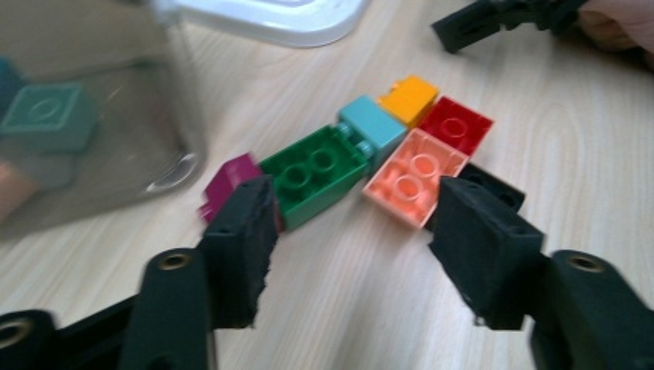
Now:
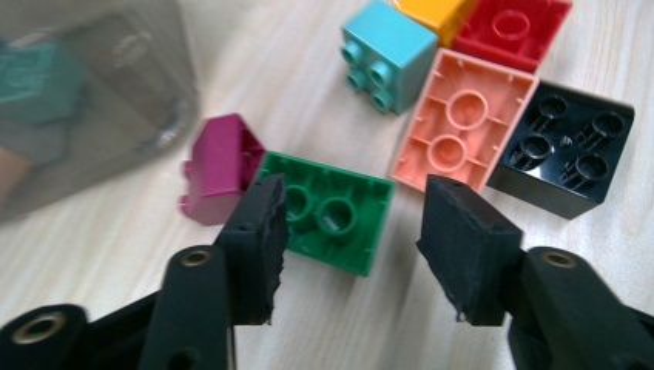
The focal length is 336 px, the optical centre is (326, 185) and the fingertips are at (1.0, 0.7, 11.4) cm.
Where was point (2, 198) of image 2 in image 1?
[2, 216]
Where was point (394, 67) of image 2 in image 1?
[374, 146]
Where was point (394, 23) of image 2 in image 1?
[376, 114]
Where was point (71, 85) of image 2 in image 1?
[88, 122]
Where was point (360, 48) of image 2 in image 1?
[350, 129]
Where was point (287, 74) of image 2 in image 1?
[284, 138]
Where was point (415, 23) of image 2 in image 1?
[392, 117]
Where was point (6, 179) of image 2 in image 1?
[7, 200]
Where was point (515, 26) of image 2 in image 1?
[457, 130]
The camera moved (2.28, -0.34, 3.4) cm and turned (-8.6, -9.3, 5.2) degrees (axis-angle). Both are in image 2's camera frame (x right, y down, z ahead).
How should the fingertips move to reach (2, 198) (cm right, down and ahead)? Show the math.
Match in image 1: (2, 216)
Lens distortion: small
Corrected for the turn = (2, 216) rotated by (8.6, 9.3, -5.2) degrees = (97, 188)
Disparity in x = 97 − 2 = 95 px
Pixels from centre = 97 − 326 = -229 px
Depth = (focal length × move right − pixels from centre × move ahead) / disparity = (336 × 2.28 − (-229) × 3.4) / 95 = (766.08 − (-778.6)) / 95 = 1544.68 / 95 = 16.3 cm
Right of the camera ≈ -15.9 cm
Down from the camera ≈ 0.6 cm
From the fingertips = (right, down, depth) − fingertips = (-15.9, 0.6, 16.3) − (1.0, 0.7, 11.4) = (-16.9, -0.1, 4.9) cm
Is that point where the fingertips would close? no
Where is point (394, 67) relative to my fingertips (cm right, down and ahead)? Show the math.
Match in image 1: (374, 146)
Lens distortion: small
Corrected for the turn = (374, 146) rotated by (8.6, 9.3, -5.2) degrees = (428, 84)
Disparity in x = 428 − 394 = 34 px
Pixels from centre = 428 − 326 = 102 px
Depth = (focal length × move right − pixels from centre × move ahead) / disparity = (336 × 2.28 − 102 × 3.4) / 34 = (766.08 − 346.8) / 34 = 419.28 / 34 = 12.3 cm
Right of the camera = (x − centre x) × depth / focal length = (394 − 326) × 12.3 / 336 = 2.5 cm
Down from the camera = (y − centre y) × depth / focal length = (67 − 185) × 12.3 / 336 = -4.3 cm
From the fingertips = (right, down, depth) − fingertips = (2.5, -4.3, 12.3) − (1.0, 0.7, 11.4) = (1.5, -5.0, 0.9) cm
Is that point where the fingertips would close? no
